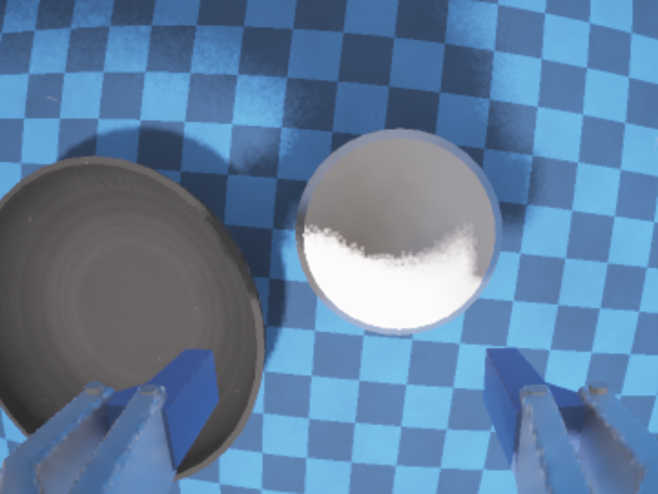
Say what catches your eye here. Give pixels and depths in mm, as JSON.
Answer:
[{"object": "bowl", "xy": [112, 296], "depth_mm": 261}, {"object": "can", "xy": [398, 232], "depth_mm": 216}]

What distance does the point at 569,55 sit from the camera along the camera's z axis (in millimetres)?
233

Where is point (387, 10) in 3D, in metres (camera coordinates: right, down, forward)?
(0.025, -0.110, 0.237)

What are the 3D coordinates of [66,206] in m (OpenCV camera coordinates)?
(-0.126, -0.020, 0.243)

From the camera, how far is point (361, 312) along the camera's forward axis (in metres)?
0.222

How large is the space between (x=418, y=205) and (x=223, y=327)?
0.356ft

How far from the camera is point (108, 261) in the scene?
0.259 meters

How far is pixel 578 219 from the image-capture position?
9.62 inches

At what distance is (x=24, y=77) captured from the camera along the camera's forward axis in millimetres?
253

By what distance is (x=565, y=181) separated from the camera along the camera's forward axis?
24.2cm

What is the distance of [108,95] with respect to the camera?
0.824 ft

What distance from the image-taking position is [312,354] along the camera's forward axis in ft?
0.861
